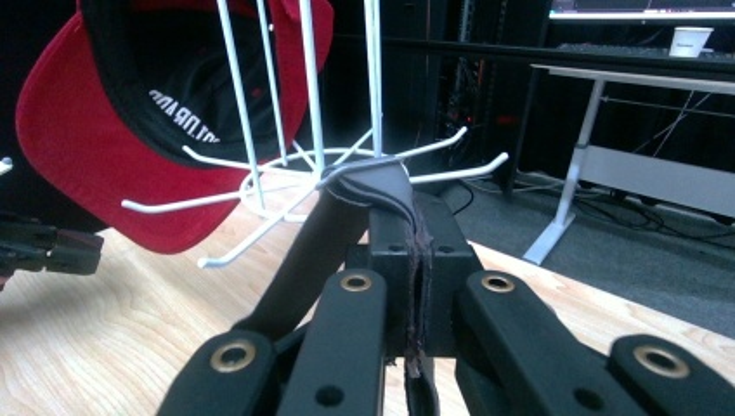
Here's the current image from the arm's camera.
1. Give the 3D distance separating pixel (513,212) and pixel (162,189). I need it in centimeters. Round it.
173 centimeters.
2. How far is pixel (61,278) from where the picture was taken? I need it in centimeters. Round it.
46 centimeters.
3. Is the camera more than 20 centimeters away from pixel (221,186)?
Yes.
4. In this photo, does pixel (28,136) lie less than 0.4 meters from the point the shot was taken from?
Yes.
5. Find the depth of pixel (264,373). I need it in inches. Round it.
2 inches.
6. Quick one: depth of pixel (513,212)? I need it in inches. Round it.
71 inches.
